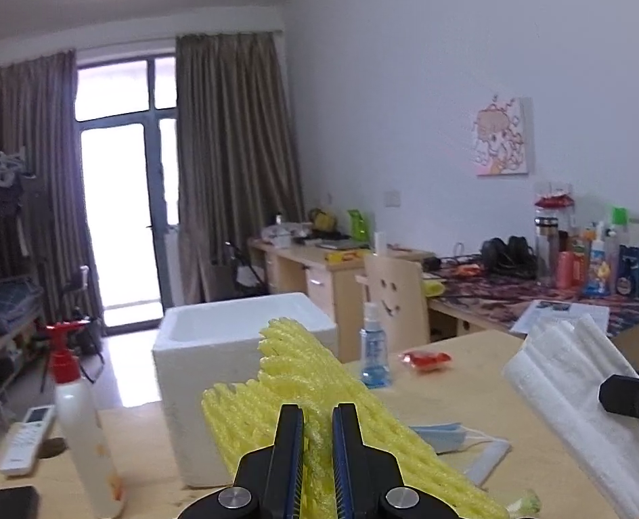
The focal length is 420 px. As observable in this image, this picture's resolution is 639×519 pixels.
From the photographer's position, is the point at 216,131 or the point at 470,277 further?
the point at 216,131

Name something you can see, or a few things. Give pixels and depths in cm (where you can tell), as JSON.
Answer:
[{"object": "yellow foam net sleeve", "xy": [400, 453]}, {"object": "remote", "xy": [26, 440], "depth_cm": 42.0}]

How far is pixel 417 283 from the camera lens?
111.4 cm

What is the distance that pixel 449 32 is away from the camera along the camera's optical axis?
5.424 ft

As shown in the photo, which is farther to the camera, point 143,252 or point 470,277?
point 143,252

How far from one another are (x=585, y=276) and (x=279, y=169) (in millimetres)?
3094

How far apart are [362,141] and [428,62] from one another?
84.9 cm

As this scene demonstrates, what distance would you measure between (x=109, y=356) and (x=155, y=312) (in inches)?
32.34

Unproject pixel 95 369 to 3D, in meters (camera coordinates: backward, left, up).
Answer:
(-2.692, 1.668, -0.772)

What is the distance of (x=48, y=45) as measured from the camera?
9.743 feet

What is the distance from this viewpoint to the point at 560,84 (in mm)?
1171

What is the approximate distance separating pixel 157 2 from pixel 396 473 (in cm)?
422.6

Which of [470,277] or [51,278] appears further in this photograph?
[51,278]

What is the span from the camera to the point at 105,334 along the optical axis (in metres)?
3.45

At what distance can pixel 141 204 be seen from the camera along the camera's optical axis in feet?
11.84

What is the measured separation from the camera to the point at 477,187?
1682mm

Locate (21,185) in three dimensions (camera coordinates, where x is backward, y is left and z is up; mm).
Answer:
(-2376, 2088, 595)

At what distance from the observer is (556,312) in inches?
34.54
